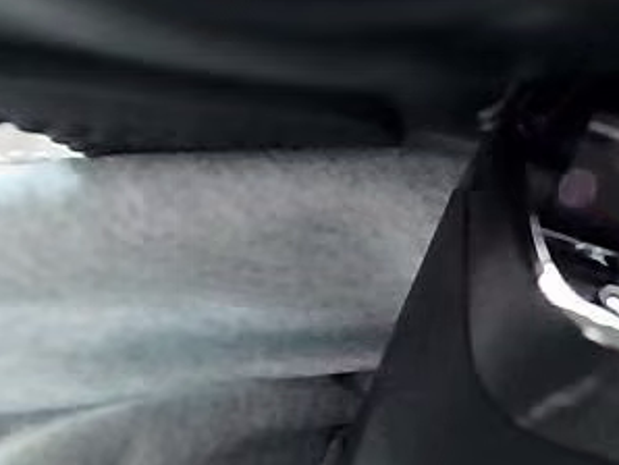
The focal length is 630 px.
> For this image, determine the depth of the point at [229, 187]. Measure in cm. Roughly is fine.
Depth: 8cm.
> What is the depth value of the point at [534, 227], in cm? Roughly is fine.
About 6cm from the camera.
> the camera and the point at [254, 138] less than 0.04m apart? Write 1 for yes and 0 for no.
0
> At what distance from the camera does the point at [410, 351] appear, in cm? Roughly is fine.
The point at [410, 351] sits about 7cm away.
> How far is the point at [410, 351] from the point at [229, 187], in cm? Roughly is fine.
Around 3cm, point to point.
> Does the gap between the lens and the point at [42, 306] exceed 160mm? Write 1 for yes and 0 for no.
0
